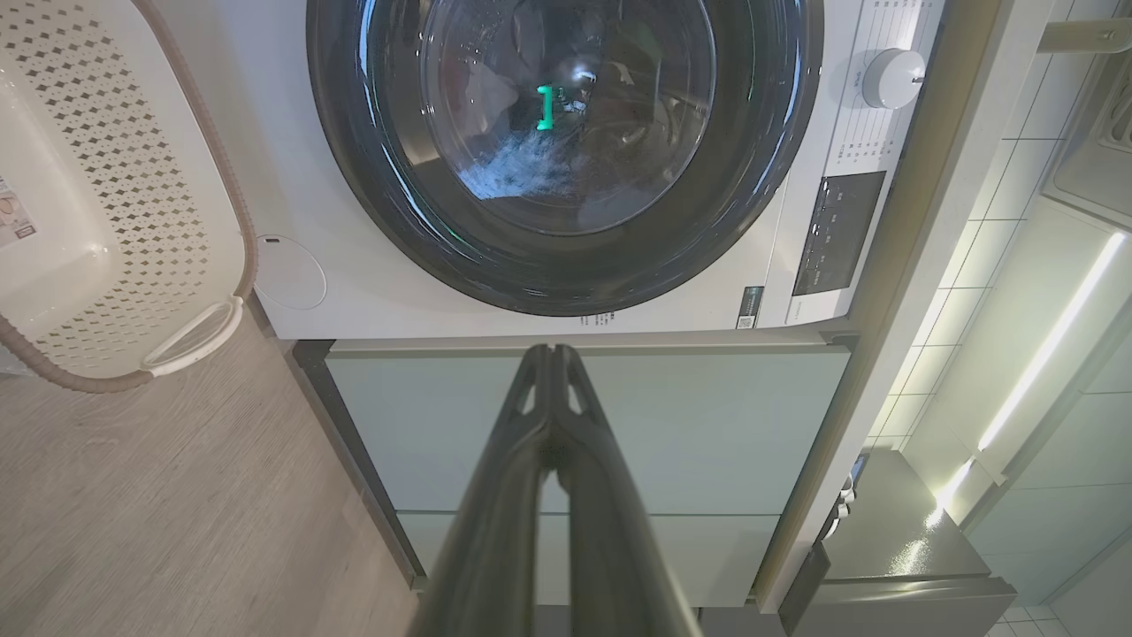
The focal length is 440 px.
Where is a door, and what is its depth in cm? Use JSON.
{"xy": [567, 275], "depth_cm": 51.6}
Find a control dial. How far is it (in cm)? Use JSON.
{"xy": [891, 79], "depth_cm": 42.9}
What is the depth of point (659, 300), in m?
0.553
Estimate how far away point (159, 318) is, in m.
0.389
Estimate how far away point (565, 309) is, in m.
0.534
